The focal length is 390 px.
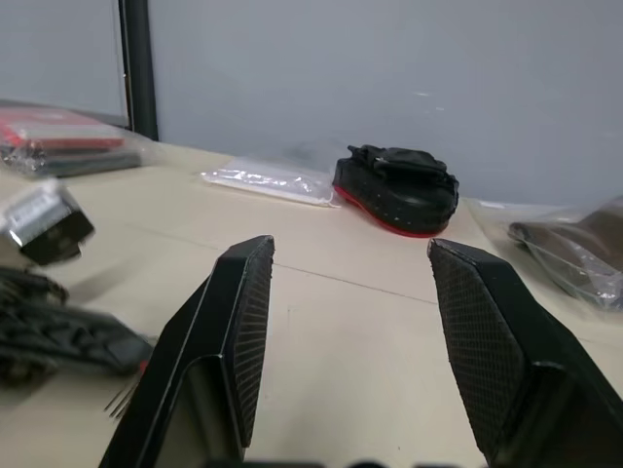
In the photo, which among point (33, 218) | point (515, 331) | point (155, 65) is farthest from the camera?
point (155, 65)

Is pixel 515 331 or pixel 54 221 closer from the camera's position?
pixel 515 331

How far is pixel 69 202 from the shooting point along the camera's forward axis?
226 millimetres

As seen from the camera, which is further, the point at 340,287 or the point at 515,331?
the point at 340,287

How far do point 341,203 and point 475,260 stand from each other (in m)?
0.517

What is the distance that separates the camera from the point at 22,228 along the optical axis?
0.678ft

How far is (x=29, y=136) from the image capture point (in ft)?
1.785

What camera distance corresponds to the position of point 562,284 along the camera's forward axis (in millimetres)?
393

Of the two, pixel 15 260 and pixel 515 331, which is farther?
pixel 15 260

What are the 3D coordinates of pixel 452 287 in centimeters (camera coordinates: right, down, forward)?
(3.2, 1.2, 8.5)

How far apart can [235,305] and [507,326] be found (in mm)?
45

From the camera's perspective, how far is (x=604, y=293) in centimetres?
37.6

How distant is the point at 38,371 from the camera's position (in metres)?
0.227

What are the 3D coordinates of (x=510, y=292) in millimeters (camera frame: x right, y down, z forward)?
(37, 10, 68)

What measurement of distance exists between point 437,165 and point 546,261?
0.204 m

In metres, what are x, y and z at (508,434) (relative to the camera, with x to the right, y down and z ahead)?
(0.033, 0.033, 0.063)

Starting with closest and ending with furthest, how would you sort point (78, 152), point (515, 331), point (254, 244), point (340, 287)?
point (515, 331)
point (254, 244)
point (340, 287)
point (78, 152)

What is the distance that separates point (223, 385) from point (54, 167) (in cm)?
63.4

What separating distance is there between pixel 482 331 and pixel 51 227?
233 mm

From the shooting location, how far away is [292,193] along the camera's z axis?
585 mm

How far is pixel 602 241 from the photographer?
1.261 ft

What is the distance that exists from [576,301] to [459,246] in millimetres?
366

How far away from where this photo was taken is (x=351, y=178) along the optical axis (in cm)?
54.9
